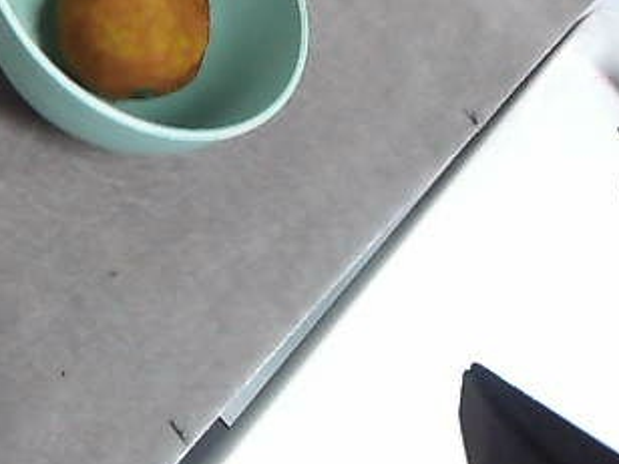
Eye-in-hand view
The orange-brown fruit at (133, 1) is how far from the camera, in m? Around 0.308 m.
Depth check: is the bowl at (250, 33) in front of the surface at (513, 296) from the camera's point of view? Yes
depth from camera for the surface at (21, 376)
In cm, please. 30.0 cm from the camera.
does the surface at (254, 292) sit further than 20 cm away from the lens Yes
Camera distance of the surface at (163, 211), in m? It's roughly 0.347 m from the lens.
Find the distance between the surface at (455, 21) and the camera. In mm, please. Approximately 468 mm.
